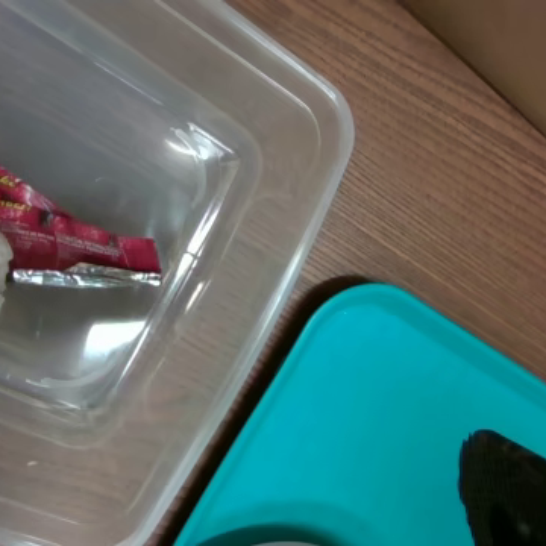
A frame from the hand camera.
1. What distance along the pointing axis separates the jaws from the teal tray located at (338, 470)?
[A] 12.9 in [B] 8.8 in [C] 4.2 in [D] 6.1 in
[D] 6.1 in
2. 10 in forward along the gripper axis — would that still leave it short of the red sauce packet located at (69, 255)?
[A] Yes [B] No
[B] No
3. How should I move — left/right, up/down — so the gripper aims at the teal tray located at (338, 470)?
[A] right by 2.8 in; up by 6.9 in [B] left by 2.8 in; down by 6.9 in [C] right by 2.8 in; down by 6.9 in [D] left by 2.8 in; up by 6.9 in
[C] right by 2.8 in; down by 6.9 in
4. The red sauce packet located at (69, 255) sideways from the fingers: how far?
[A] left by 2.7 in [B] right by 2.7 in
[A] left by 2.7 in
